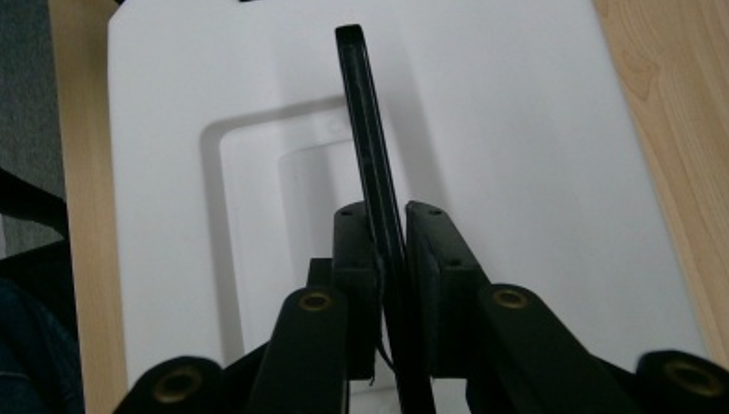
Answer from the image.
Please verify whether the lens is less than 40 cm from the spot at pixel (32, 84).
No
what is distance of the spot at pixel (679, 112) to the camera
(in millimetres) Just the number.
271
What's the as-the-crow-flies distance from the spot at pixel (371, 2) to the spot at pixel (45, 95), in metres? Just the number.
1.165
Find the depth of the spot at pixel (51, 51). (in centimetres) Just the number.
101.6
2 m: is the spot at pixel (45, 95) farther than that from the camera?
No
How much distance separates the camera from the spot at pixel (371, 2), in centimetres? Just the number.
18.8
